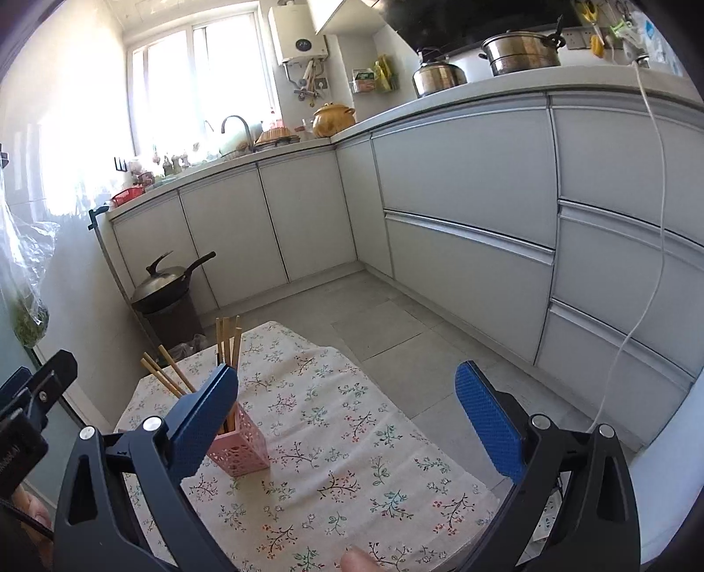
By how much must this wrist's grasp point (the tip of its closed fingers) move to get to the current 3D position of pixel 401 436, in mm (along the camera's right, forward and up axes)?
(77, 219, -174)

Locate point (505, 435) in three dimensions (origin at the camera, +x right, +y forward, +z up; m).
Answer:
(0.050, 0.066, -0.046)

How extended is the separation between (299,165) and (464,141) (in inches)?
35.25

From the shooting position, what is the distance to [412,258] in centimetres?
100.8

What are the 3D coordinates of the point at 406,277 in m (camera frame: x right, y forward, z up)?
(0.242, 1.108, 0.055)

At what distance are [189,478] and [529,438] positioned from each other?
18.87 inches

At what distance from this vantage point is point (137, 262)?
1.042 meters

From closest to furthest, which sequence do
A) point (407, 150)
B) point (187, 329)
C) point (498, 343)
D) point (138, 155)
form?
1. point (498, 343)
2. point (407, 150)
3. point (187, 329)
4. point (138, 155)

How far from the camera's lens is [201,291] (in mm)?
1247

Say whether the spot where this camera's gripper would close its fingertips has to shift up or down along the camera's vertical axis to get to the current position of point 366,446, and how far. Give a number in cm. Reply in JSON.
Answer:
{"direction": "down", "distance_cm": 18.8}

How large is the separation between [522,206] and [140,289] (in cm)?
132.4

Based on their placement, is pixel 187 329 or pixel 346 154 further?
pixel 346 154

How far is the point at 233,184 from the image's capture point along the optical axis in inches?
44.78

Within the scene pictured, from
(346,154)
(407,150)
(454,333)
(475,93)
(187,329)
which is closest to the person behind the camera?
(475,93)

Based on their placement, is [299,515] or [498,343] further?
[498,343]

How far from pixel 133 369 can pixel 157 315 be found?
0.262m

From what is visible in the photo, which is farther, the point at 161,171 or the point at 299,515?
the point at 161,171

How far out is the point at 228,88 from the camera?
4.536 feet

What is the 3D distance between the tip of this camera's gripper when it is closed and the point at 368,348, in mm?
860

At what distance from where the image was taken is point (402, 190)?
2.937 feet

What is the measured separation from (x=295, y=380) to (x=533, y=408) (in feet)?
2.040

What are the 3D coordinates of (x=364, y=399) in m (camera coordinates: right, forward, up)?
(0.027, 0.431, -0.182)

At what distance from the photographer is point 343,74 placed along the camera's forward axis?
4.375 feet

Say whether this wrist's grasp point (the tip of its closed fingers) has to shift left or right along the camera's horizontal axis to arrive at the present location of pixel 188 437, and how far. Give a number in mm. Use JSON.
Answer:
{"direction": "left", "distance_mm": 52}

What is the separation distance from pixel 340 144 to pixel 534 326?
1.142m

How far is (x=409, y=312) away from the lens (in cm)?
112.3

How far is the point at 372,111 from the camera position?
1.448 metres
